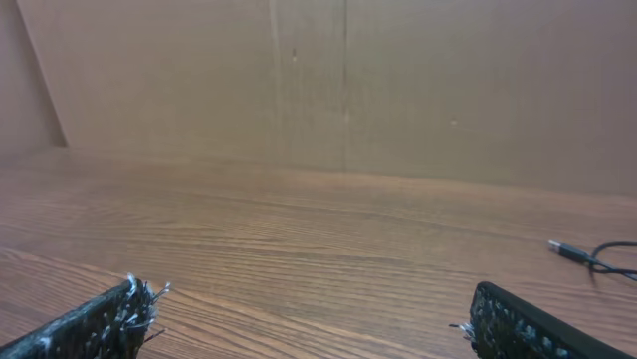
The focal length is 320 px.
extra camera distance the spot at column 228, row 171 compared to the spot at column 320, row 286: 33.4 centimeters
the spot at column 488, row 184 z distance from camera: 57.8 centimeters
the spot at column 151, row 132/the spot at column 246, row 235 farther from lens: The spot at column 151, row 132
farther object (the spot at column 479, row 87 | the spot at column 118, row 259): The spot at column 479, row 87
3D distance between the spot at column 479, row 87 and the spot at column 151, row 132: 73.6 centimeters
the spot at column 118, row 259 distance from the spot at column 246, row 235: 17.0 centimeters
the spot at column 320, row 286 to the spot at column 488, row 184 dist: 38.7 centimeters
